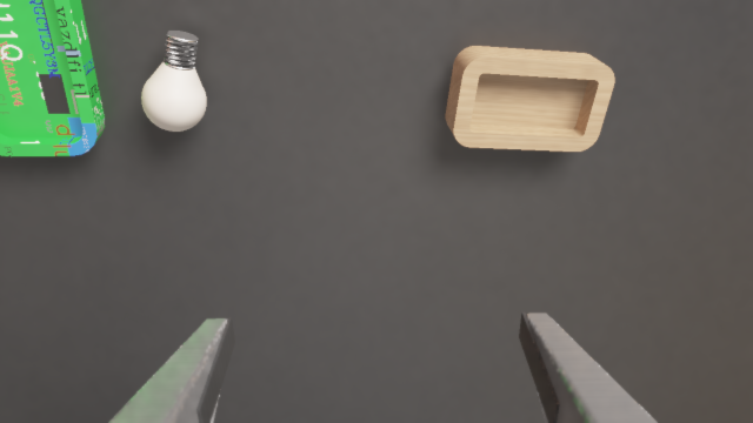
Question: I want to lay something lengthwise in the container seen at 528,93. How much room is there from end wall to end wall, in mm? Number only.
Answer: 62

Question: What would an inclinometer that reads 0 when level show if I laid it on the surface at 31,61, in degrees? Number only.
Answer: 0

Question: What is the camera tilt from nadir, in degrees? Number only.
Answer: 31

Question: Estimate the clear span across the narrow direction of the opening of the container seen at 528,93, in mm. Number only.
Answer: 31

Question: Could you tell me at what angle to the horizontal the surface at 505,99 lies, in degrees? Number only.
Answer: 0

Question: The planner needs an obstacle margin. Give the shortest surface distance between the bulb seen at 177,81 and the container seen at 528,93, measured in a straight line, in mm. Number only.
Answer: 121

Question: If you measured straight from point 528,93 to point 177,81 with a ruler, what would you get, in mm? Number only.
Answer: 172

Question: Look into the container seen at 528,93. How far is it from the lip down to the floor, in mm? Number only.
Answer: 11

